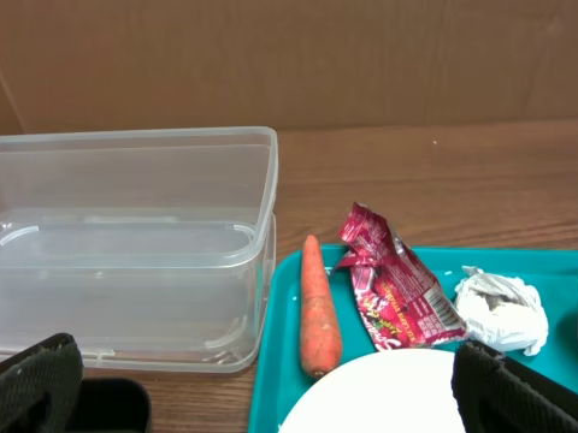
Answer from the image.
Must the red wrapper go left or right to be in the horizontal centre of the picture?

left

To come in line with the gripper, should the carrot be moved right or left in this photo?

left

gripper goes 5.9 cm forward, fingertips past the carrot? True or false?

False.

